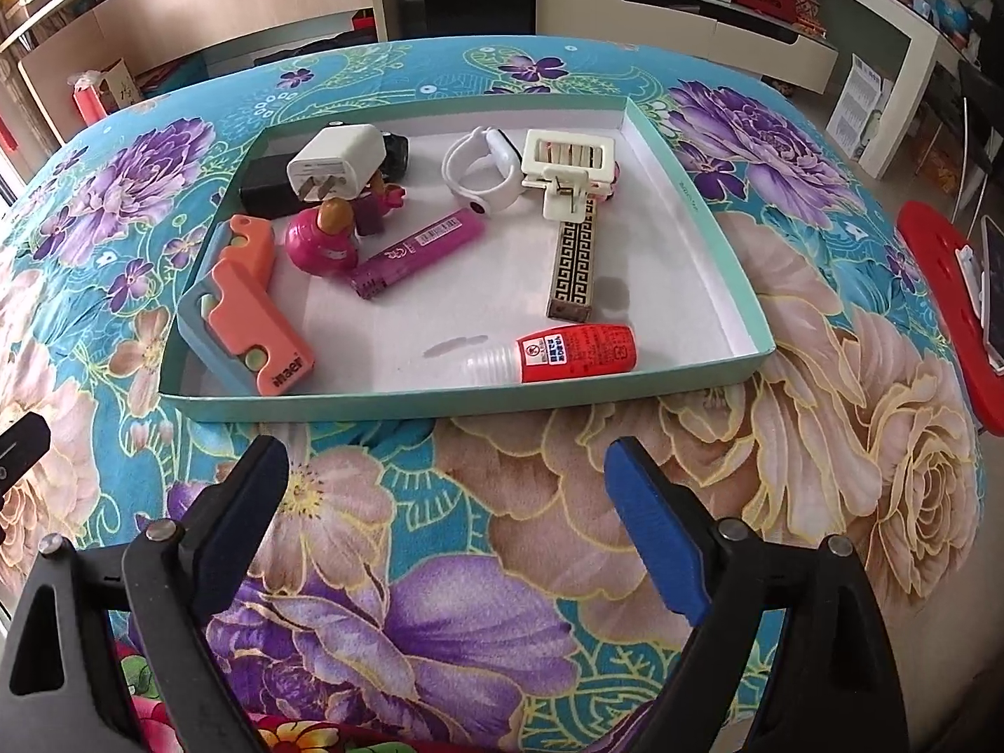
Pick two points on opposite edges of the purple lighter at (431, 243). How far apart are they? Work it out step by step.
Real span ~ 8.2 cm
Endpoints: (352, 288), (479, 216)
Span in pixels = sqrt((479 - 352)**2 + (288 - 216)**2) = 146 px
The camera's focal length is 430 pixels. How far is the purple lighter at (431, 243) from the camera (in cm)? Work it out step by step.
Depth = focal length * real span / span in pixels = 430 * 8.2 / 146 = 24.2 cm
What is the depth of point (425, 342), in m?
0.208
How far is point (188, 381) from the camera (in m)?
0.197
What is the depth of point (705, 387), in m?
0.178
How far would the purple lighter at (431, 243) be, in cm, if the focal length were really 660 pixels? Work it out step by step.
Depth = focal length * real span / span in pixels = 660 * 8.2 / 146 = 37.1 cm
